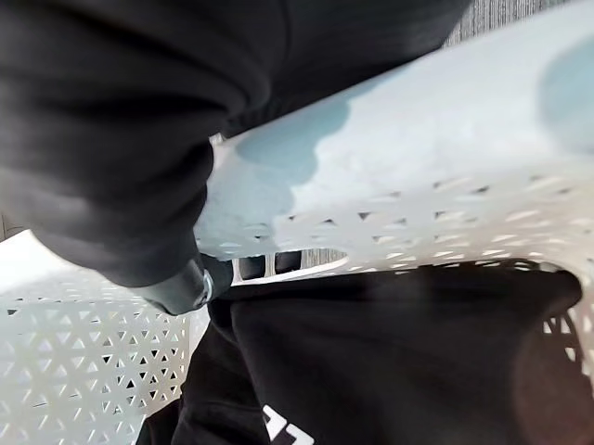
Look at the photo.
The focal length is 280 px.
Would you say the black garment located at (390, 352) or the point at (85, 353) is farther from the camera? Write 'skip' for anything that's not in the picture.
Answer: The point at (85, 353)
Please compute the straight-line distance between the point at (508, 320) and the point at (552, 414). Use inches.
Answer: 1.8 inches
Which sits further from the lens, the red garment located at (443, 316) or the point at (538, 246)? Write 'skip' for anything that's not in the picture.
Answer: skip
